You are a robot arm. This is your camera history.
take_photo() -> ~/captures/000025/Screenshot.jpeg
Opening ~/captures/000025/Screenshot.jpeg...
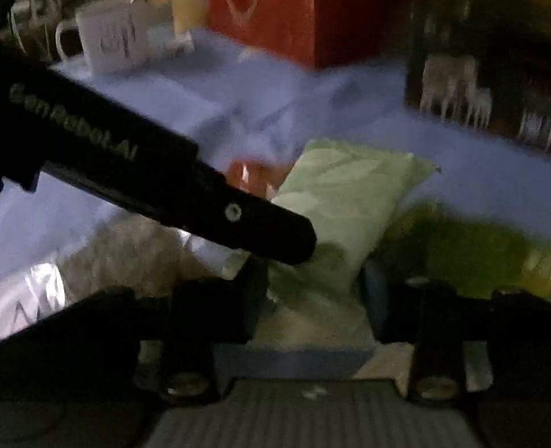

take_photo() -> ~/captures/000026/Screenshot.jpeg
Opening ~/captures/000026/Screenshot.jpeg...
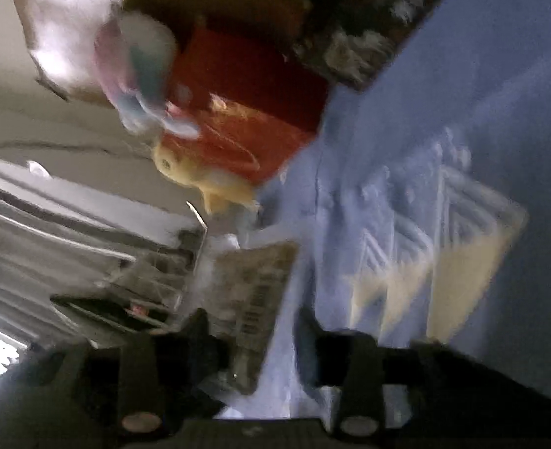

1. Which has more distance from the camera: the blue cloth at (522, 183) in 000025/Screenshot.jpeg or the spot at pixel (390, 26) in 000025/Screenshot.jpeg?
Of the spot at pixel (390, 26) in 000025/Screenshot.jpeg and the blue cloth at (522, 183) in 000025/Screenshot.jpeg, the one farther from the camera is the spot at pixel (390, 26) in 000025/Screenshot.jpeg.
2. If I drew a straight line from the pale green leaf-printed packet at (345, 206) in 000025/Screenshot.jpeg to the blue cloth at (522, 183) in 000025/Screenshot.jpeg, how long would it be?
distance from the pale green leaf-printed packet at (345, 206) in 000025/Screenshot.jpeg to the blue cloth at (522, 183) in 000025/Screenshot.jpeg is roughly 14.2 cm
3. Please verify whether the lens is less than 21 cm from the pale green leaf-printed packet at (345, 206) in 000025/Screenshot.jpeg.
Yes.
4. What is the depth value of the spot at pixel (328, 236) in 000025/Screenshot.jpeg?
The spot at pixel (328, 236) in 000025/Screenshot.jpeg has a depth from the camera of 13.7 cm.
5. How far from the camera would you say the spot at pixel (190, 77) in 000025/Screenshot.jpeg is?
The spot at pixel (190, 77) in 000025/Screenshot.jpeg is at a depth of 39.4 cm.
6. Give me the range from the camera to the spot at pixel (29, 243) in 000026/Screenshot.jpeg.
The distance between the lens and the spot at pixel (29, 243) in 000026/Screenshot.jpeg is 174.4 cm.
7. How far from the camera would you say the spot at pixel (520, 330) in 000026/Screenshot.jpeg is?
The spot at pixel (520, 330) in 000026/Screenshot.jpeg appears at a camera distance of 9.8 cm.
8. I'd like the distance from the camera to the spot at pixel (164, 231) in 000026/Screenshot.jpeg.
The picture puts the spot at pixel (164, 231) in 000026/Screenshot.jpeg at a depth of 100.5 cm.
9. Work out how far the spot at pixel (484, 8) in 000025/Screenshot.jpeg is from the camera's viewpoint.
The range from the camera to the spot at pixel (484, 8) in 000025/Screenshot.jpeg is 30.5 cm.
